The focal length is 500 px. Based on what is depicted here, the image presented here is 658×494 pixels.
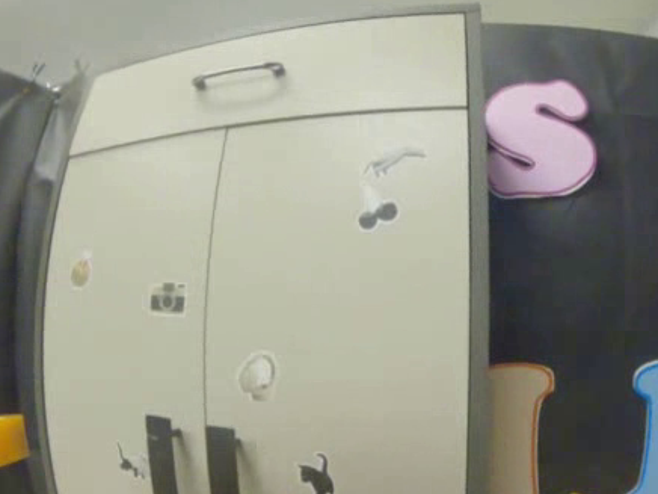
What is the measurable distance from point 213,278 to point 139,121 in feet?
0.879

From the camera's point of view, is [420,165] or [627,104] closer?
[420,165]

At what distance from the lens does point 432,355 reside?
0.379 metres

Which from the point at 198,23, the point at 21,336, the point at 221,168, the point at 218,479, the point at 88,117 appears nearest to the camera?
the point at 218,479

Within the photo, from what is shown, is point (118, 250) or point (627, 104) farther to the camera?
point (627, 104)

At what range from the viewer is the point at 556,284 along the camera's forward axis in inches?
24.48

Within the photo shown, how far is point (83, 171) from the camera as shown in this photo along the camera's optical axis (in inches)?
22.22

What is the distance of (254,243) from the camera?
0.451m

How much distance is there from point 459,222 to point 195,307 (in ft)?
0.863

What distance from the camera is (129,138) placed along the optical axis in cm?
55.3

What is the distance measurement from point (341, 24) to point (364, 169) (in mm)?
224

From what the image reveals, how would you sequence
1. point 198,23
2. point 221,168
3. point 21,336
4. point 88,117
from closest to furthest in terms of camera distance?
1. point 221,168
2. point 88,117
3. point 21,336
4. point 198,23

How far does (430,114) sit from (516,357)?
0.403 m

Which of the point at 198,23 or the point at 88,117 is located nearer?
the point at 88,117

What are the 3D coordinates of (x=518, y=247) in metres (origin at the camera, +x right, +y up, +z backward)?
(0.267, 0.004, -0.648)

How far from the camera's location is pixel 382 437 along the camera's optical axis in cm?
37.6

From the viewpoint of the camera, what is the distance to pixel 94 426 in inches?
18.47

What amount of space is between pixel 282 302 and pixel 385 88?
10.23 inches

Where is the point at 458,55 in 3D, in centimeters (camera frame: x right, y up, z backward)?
(12.2, 23.1, -45.7)

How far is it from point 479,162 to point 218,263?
0.863 ft

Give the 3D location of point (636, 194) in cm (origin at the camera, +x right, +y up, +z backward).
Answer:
(44.9, 10.4, -61.3)

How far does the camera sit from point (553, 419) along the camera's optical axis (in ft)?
1.926

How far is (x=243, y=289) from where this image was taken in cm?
44.1
